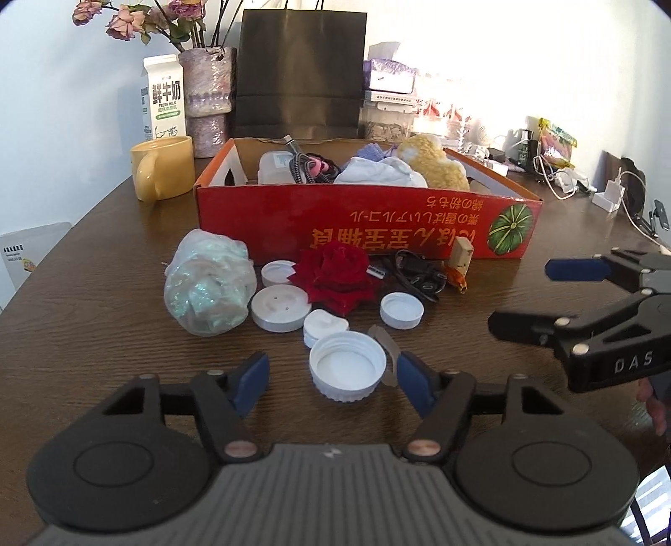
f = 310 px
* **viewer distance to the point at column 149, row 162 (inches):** 12.7
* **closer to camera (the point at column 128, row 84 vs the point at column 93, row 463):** point at column 93, row 463
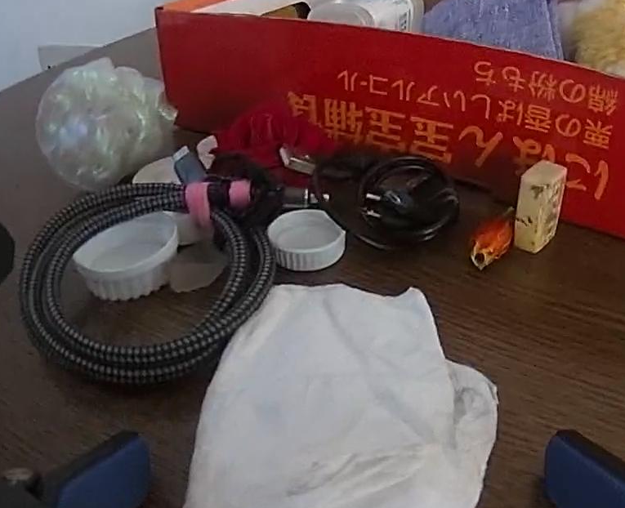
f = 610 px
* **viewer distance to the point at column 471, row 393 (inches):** 6.4
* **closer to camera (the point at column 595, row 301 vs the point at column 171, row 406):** point at column 171, row 406
